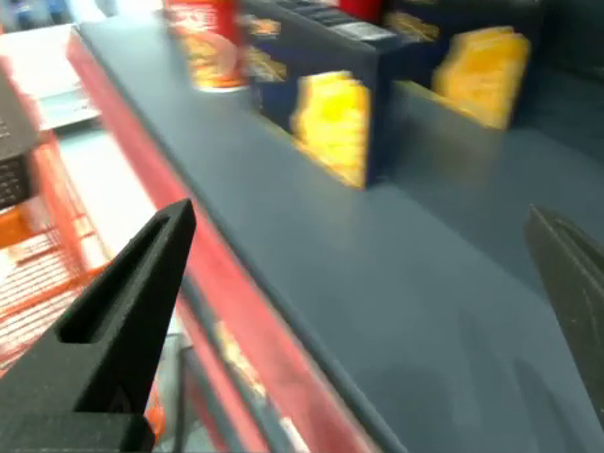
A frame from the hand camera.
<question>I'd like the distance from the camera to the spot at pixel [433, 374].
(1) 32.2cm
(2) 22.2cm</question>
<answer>(2) 22.2cm</answer>
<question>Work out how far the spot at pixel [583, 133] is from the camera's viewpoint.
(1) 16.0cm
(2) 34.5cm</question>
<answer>(2) 34.5cm</answer>
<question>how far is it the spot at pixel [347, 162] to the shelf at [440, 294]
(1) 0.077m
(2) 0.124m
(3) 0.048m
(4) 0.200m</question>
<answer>(2) 0.124m</answer>
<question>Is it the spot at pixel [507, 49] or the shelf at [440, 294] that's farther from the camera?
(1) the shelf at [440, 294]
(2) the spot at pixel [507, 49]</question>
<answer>(2) the spot at pixel [507, 49]</answer>
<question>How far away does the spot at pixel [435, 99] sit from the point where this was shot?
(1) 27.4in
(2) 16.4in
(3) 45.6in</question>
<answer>(2) 16.4in</answer>
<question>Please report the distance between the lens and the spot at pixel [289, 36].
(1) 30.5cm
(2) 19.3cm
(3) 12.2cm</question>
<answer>(1) 30.5cm</answer>
